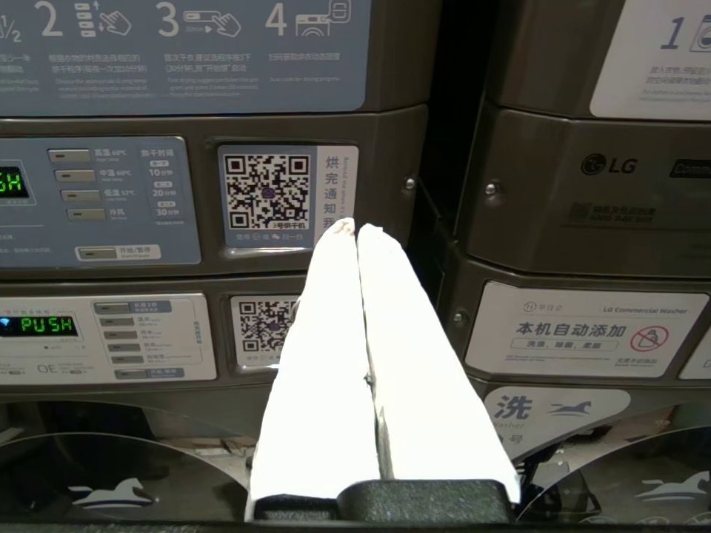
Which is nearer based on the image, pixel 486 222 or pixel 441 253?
pixel 486 222

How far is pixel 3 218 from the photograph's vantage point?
328 millimetres

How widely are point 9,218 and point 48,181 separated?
0.047m

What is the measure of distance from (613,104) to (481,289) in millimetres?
176

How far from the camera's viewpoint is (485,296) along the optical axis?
44.6cm

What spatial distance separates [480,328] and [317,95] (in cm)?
26.5

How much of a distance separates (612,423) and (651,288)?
0.655 feet

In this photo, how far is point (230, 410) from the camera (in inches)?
19.15

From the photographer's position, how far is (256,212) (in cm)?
35.9

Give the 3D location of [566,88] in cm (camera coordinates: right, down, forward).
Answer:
(14.0, -11.9, 33.8)

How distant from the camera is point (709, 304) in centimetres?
45.1

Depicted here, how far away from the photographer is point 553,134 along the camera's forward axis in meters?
0.356

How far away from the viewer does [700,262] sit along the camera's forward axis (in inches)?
16.58

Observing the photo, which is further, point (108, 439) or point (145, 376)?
point (108, 439)

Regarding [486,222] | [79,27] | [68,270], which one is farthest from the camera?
[486,222]

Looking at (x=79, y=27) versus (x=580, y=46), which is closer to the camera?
(x=79, y=27)

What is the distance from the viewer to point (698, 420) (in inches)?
22.36

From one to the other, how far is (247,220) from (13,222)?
17.0cm

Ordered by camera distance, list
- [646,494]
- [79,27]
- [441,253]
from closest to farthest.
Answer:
[79,27], [441,253], [646,494]

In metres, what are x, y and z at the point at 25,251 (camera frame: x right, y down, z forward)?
(-0.250, -0.012, 0.345)

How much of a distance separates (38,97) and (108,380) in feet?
0.858

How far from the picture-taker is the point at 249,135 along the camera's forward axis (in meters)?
0.323

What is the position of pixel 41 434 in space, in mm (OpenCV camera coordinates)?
(-342, 183, 495)
